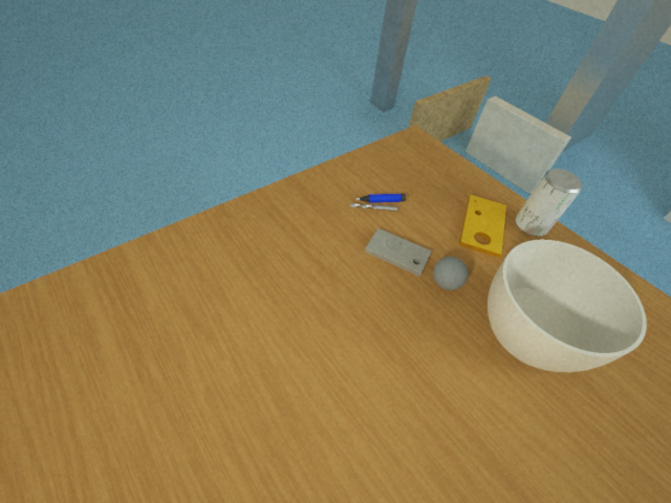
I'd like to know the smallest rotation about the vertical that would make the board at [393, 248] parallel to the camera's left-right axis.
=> 28 degrees
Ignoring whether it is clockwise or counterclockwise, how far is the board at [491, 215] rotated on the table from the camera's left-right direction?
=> 69 degrees
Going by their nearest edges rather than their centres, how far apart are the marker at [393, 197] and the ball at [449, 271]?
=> 0.175 metres
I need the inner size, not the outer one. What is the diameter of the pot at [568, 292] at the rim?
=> 0.182 metres
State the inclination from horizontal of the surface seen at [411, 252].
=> 0 degrees
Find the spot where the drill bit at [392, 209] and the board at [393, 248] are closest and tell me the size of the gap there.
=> 0.059 metres
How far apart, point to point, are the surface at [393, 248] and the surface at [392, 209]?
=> 0.106 metres
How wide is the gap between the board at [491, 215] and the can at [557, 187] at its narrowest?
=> 0.022 metres
